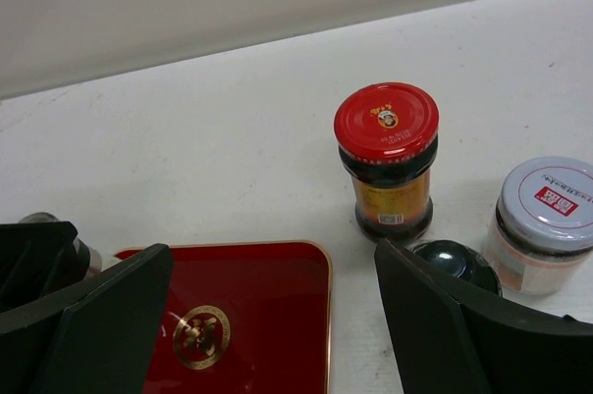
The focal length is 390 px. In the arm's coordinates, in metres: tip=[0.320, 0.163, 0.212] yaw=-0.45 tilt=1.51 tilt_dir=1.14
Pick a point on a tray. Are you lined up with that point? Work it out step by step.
Tray: at (241, 359)
Going straight down, the gripper lands at: (352, 365)
Gap right in the picture ≈ -0.092 m
Gap up in the picture ≈ 0.011 m
Picture right, in the arm's axes = (cos(yaw), sin(yaw)) = (cos(-0.45), sin(-0.45)) = (0.900, -0.435)
Picture up, in the arm's axes = (-sin(yaw), cos(yaw)) = (0.435, 0.900)
Move = gap right × picture right + gap up × picture up = -0.092 × (0.900, -0.435) + 0.011 × (0.435, 0.900) = (-0.078, 0.050) m
Goal = tip + move = (0.320, 0.163) + (-0.078, 0.050) = (0.242, 0.213) m
Length of the move = √((-0.078)² + 0.050²) = 0.093 m
Lined up (within 0.02 m)? 0.093 ≥ 0.02, so no
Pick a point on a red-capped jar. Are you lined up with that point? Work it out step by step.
Red-capped jar: at (387, 123)
Going straight down, the gripper lands at: (352, 365)
Gap right in the picture ≈ 0.056 m
Gap up in the picture ≈ 0.111 m
Picture right, in the arm's axes = (cos(yaw), sin(yaw)) = (cos(-0.45), sin(-0.45)) = (0.900, -0.435)
Picture up, in the arm's axes = (-sin(yaw), cos(yaw)) = (0.435, 0.900)
Move = gap right × picture right + gap up × picture up = 0.056 × (0.900, -0.435) + 0.111 × (0.435, 0.900) = (0.099, 0.076) m
Goal = tip + move = (0.320, 0.163) + (0.099, 0.076) = (0.419, 0.239) m
Length of the move = √(0.099² + 0.076²) = 0.125 m
Lined up (within 0.02 m)? 0.125 ≥ 0.02, so no
